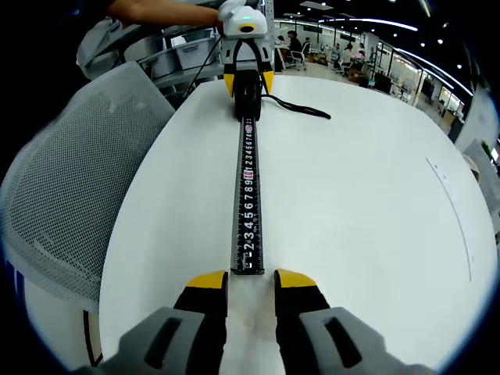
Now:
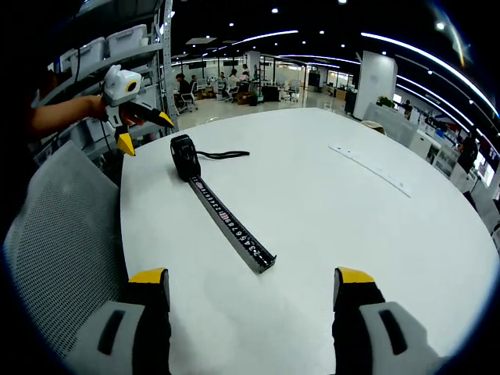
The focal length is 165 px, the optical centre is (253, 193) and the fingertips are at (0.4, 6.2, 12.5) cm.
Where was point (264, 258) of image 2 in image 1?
[251, 259]
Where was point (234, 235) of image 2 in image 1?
[240, 206]
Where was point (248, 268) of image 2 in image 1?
[229, 257]
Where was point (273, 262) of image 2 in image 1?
[260, 272]
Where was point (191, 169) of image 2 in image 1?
[248, 108]
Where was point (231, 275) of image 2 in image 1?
[204, 253]
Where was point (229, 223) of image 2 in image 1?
[246, 187]
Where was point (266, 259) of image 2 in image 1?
[253, 263]
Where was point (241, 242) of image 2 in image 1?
[241, 220]
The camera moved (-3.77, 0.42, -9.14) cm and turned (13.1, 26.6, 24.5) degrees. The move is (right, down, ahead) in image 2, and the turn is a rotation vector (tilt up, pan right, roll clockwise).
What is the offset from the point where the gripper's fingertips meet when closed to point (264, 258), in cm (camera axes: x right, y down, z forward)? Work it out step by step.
In image 1: (251, 259)
Lens distortion: small
With the camera's turn undone = (251, 259) rotated by (-13.1, -26.6, -24.5) degrees = (210, 327)
Disparity in y = 327 − 258 = 69 px
Pixels from centre = 327 − 193 = 134 px
Depth = (focal length × move down − pixels from centre × move ahead) ÷ disparity = (165 × 0.42 − 134 × (-9.14)) ÷ 69 = (69.3 − (-1224.76)) ÷ 69 = 1294.06 ÷ 69 = 18.8 cm
Right of the camera ≈ 1.3 cm
Down from the camera ≈ 7.8 cm
Offset = (right, down, depth) − fingertips = (1.3, 7.8, 18.8) − (0.4, 6.2, 12.5) = (0.9, 1.6, 6.3) cm
Between the fingers? no
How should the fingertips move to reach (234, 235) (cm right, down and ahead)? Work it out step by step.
In image 1: (240, 206)
Lens distortion: small
With the camera's turn undone = (240, 206) rotated by (-13.1, -26.6, -24.5) degrees = (171, 274)
Disparity in x = 171 − 234 = -63 px
Pixels from centre = 171 − 253 = -82 px
Depth = (focal length × move right − pixels from centre × move ahead) ÷ disparity = (165 × (-3.77) − (-82) × (-9.14)) ÷ (-63) = (-622.05 − 749.48) ÷ (-63) = -1371.53 ÷ (-63) = 21.8 cm
Right of the camera ≈ -2.5 cm
Down from the camera ≈ 5.7 cm
Offset = (right, down, depth) − fingertips = (-2.5, 5.7, 21.8) − (0.4, 6.2, 12.5) = (-2.9, -0.5, 9.3) cm
Between the fingers? no
